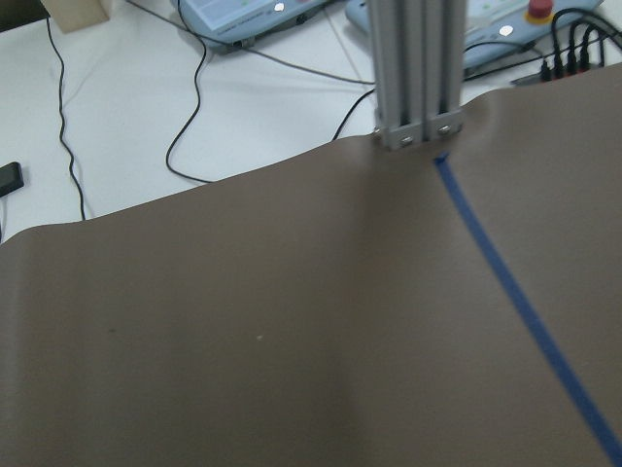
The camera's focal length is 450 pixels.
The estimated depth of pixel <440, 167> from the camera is 33.2 cm.
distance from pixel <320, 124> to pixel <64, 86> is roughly 40.4 cm
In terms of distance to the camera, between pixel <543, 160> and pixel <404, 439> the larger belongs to pixel <543, 160>.
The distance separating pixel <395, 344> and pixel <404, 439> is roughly 5.3 cm.
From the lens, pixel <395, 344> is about 27.7 cm away.
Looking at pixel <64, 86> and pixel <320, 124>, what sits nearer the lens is pixel <320, 124>.
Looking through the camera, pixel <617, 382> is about 24.4 cm away.
